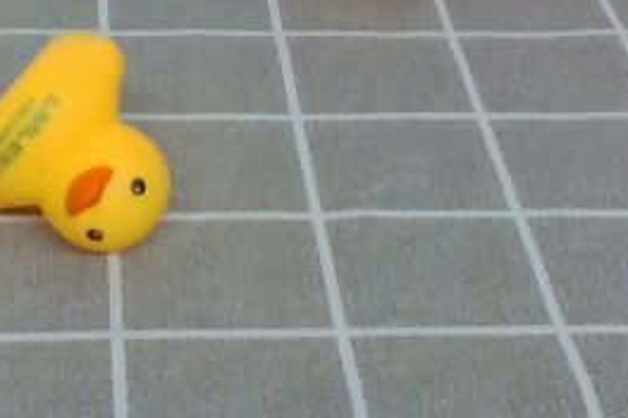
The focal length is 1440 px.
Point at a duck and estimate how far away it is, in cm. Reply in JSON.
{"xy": [53, 149], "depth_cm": 31.2}
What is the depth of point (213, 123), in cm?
37.4
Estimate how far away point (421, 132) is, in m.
0.376
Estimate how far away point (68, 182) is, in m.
0.315
